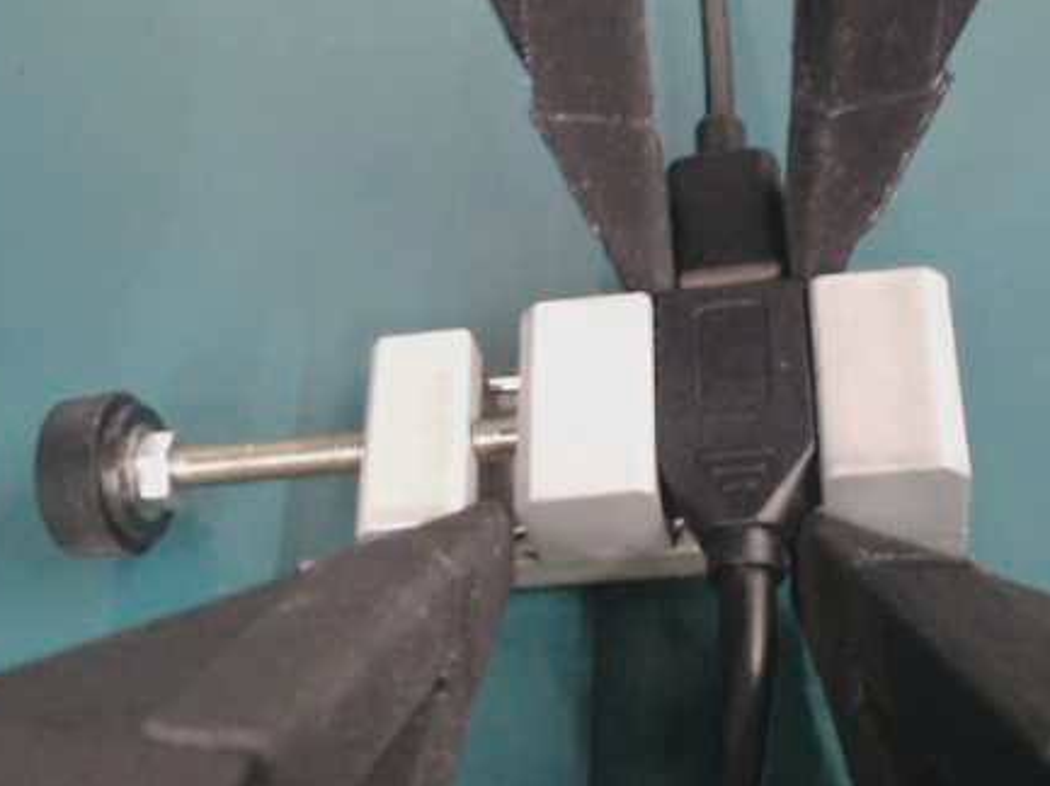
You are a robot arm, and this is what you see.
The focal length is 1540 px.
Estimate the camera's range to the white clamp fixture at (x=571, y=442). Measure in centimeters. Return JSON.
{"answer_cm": 15.8}

